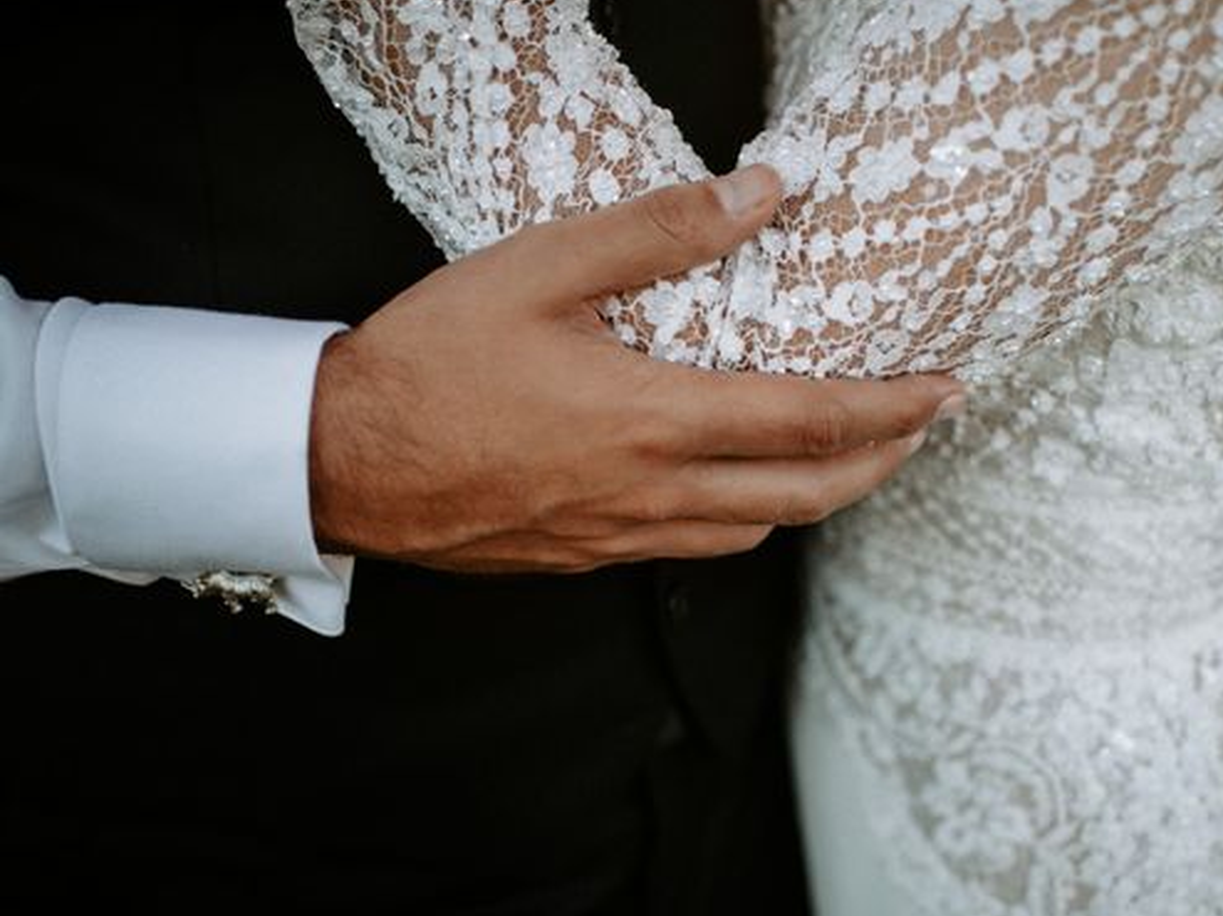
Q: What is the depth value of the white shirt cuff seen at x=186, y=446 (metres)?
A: 0.436
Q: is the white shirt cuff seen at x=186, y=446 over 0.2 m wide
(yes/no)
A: No.
